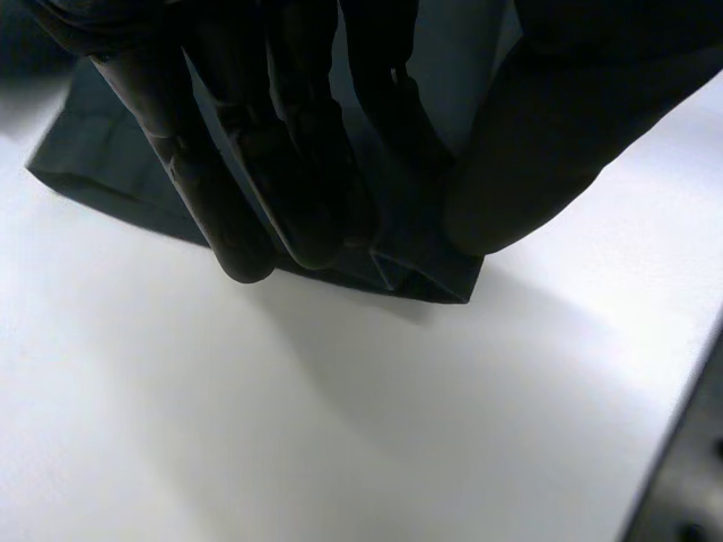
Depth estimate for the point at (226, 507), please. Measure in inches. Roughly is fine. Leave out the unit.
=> 8
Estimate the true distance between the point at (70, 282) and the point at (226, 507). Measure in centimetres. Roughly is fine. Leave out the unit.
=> 15
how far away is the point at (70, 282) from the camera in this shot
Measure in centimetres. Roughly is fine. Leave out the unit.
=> 24
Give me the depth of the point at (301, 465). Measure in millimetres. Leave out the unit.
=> 195
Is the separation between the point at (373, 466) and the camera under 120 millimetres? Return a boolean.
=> False
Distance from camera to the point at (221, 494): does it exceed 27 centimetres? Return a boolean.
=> False
